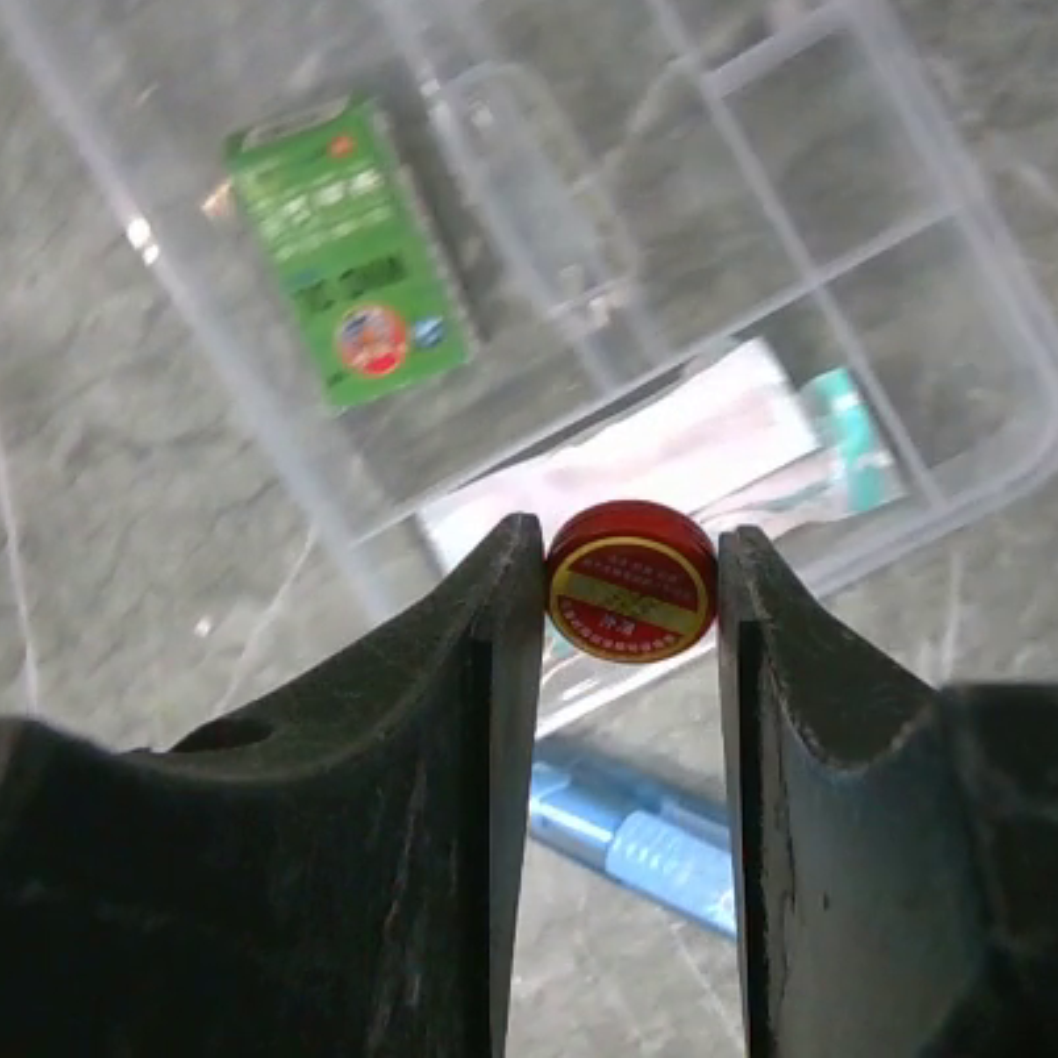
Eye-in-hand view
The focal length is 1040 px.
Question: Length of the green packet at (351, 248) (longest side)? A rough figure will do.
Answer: 0.06 m.

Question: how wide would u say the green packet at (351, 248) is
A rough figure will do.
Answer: 0.03 m.

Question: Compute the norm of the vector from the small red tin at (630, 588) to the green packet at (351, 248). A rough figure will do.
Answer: 0.11 m.

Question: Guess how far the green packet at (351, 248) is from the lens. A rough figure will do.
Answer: 0.22 m.

